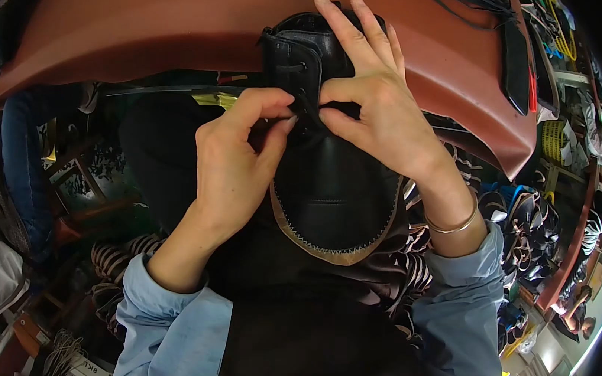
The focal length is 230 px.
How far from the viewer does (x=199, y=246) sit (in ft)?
0.554

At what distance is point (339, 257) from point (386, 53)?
0.206 m

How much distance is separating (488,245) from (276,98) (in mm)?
241

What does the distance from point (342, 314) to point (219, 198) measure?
0.230 metres

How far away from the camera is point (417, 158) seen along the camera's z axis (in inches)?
5.89

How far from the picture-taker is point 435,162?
0.150 metres

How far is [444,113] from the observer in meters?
0.323

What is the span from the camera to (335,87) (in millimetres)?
156

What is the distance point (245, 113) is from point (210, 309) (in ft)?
0.555

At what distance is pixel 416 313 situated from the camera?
226mm

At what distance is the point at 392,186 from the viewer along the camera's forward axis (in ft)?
0.815

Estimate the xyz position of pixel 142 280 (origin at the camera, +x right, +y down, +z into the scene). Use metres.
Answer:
(-0.163, 0.094, 0.181)

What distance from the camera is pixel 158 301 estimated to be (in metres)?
0.176

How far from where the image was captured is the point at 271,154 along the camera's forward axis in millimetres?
168

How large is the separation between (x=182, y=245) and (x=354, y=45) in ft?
0.697

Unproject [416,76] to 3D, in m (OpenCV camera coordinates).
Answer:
(0.136, -0.130, 0.218)

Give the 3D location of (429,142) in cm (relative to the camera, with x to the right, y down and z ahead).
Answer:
(9.5, -3.5, 14.7)

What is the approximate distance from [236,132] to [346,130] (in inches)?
3.20
